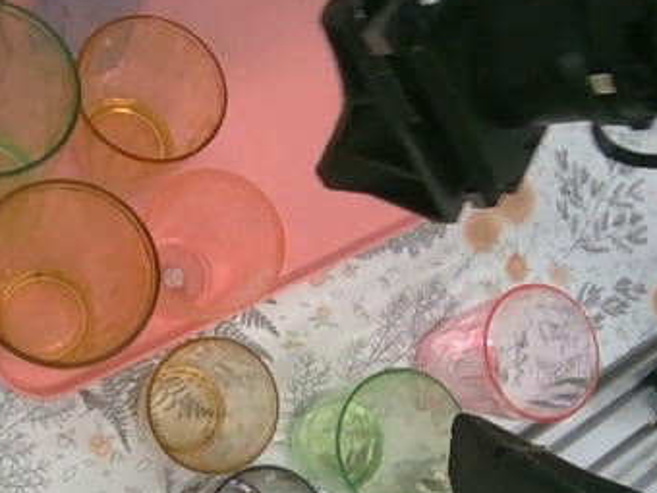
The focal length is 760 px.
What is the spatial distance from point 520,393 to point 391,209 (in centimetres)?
15.7

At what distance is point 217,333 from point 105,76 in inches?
6.78

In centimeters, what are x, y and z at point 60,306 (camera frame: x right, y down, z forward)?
(-16.0, 3.5, 43.5)

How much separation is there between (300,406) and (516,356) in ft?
0.541

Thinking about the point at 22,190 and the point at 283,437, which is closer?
the point at 22,190

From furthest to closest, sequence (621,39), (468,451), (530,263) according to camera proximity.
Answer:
(530,263)
(621,39)
(468,451)

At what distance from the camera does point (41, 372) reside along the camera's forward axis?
0.423m

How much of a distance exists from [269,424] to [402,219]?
0.690 ft

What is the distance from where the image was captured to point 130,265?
0.358m

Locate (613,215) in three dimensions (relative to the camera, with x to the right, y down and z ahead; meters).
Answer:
(0.223, -0.022, 0.648)

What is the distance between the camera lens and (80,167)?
1.464 feet

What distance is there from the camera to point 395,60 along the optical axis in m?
0.262

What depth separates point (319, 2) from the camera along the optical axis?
57.6 cm

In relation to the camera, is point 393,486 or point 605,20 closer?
point 605,20

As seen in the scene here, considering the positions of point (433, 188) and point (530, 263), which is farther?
point (530, 263)

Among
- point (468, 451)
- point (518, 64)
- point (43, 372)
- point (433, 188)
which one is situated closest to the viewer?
point (468, 451)

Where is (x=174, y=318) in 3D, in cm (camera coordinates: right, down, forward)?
(-9.7, 4.5, 46.8)

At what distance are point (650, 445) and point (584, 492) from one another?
0.562 m

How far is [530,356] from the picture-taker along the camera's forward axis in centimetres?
56.6

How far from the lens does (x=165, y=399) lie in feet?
1.493

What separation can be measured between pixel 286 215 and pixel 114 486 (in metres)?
0.212

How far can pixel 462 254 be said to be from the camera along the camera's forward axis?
0.578 meters

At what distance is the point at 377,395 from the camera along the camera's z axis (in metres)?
0.464
